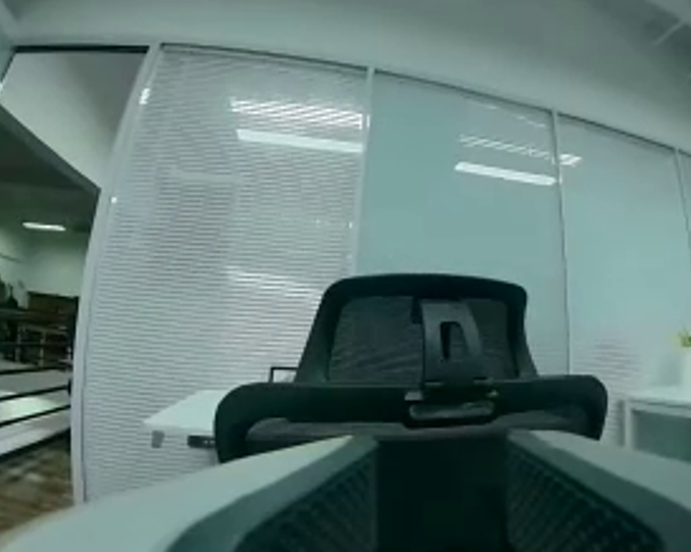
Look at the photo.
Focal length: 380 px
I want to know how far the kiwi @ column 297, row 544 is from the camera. I can't answer that: there isn't a kiwi in the photo.
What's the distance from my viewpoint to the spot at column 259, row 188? Roughly 5.4ft from the viewpoint.
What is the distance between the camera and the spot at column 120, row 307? 5.0ft from the camera.
